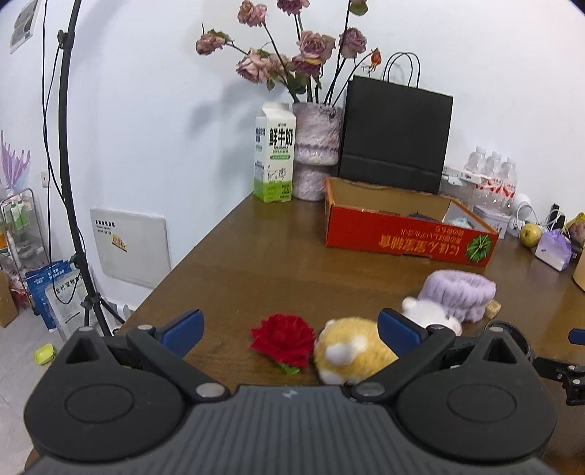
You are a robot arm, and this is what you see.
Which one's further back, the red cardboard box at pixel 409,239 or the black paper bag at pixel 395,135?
black paper bag

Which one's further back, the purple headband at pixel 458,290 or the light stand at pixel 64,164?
light stand

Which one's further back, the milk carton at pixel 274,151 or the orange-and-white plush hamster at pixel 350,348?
milk carton

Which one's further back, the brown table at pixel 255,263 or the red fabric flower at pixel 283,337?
brown table

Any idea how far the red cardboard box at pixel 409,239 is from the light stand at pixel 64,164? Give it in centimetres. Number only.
74.3

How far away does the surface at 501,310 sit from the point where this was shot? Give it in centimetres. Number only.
30.5

